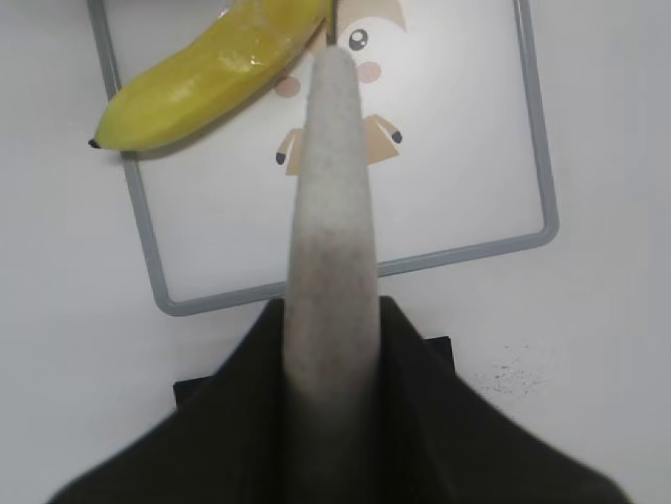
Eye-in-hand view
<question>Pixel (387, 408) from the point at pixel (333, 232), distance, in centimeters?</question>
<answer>3.3 cm</answer>
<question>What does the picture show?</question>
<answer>A yellow banana lies on a white, grey-rimmed tray with a cartoon drawing, seen past a blurry pale gripper part in the foreground.</answer>
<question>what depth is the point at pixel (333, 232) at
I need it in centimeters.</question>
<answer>9.7 cm</answer>
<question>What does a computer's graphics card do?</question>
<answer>It processes and renders the images that appear on the screen.</answer>
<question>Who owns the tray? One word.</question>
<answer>Unknown</answer>
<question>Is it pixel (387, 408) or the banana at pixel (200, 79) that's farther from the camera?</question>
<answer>the banana at pixel (200, 79)</answer>
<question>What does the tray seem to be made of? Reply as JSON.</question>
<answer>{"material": "plastic"}</answer>
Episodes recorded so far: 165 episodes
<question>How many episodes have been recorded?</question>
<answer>165 episodes have been recorded so far.</answer>
